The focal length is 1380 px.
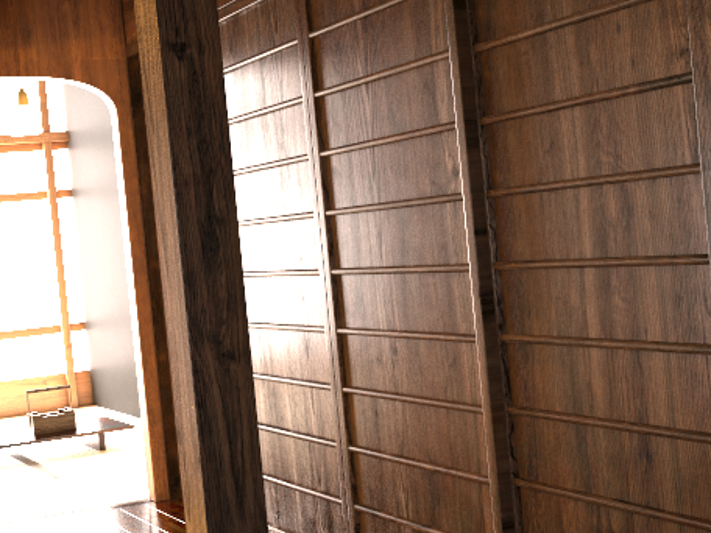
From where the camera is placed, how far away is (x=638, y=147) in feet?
10.2

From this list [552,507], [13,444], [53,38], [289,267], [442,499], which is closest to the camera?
[552,507]

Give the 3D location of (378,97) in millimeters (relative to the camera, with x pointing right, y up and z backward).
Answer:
(67, 502, -4098)

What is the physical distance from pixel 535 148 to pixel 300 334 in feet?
5.16

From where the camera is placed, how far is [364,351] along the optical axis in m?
4.35

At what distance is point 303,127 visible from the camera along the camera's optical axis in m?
4.60

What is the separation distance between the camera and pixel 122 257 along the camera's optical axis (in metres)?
9.33

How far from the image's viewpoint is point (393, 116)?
4.02 meters

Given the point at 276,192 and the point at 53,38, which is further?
the point at 53,38

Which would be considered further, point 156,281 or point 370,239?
point 156,281

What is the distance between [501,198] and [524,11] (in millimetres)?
494

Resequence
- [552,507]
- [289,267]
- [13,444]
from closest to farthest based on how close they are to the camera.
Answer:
1. [552,507]
2. [289,267]
3. [13,444]

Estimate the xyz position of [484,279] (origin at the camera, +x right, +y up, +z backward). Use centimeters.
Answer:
(34, -4, -366)

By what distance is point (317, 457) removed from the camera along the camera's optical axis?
188 inches

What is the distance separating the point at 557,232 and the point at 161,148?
1.43 meters

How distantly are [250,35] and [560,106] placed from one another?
1889 mm

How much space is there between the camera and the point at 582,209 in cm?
331

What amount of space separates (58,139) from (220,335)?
8317 mm

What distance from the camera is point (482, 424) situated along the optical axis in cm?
374

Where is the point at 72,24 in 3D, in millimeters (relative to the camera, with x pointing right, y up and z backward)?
(-1250, 1071, -6082)

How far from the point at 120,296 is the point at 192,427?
734 centimetres

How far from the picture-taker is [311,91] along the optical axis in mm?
4470

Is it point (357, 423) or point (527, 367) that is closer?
point (527, 367)
